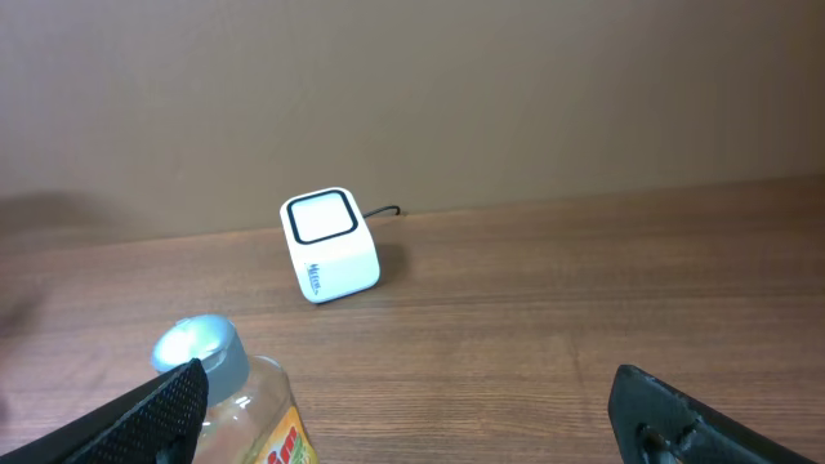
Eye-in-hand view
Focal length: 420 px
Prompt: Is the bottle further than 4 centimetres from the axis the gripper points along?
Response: yes

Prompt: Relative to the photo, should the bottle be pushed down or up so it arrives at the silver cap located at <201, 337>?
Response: up

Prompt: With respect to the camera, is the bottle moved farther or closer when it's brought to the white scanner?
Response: farther

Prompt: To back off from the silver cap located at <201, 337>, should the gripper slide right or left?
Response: right

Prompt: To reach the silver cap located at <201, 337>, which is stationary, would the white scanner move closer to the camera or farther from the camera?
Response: closer

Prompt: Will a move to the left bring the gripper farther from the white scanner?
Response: no

